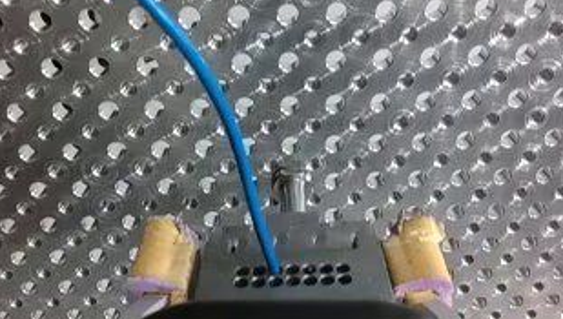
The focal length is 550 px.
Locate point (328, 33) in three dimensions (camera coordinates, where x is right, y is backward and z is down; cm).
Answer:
(2.0, -22.6, -5.2)

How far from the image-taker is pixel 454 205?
0.268 meters

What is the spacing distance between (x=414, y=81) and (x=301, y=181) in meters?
0.067

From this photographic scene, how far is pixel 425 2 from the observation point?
0.221m

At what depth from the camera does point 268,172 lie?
0.847 feet

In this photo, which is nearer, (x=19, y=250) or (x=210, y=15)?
(x=210, y=15)

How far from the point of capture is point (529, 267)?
0.945ft

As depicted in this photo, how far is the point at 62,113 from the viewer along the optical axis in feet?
0.796

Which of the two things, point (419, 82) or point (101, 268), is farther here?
point (101, 268)

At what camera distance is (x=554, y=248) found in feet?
0.927

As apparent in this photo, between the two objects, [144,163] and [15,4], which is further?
[144,163]

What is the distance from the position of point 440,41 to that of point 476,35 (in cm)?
1.5

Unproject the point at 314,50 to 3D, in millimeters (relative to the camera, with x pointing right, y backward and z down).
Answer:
(14, -230, -46)

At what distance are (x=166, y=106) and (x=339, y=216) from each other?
10.0 centimetres

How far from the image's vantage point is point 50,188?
0.261 metres

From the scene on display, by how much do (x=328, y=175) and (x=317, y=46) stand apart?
6.3 cm

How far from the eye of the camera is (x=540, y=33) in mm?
227

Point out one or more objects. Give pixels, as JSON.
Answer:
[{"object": "black block", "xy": [288, 274]}]
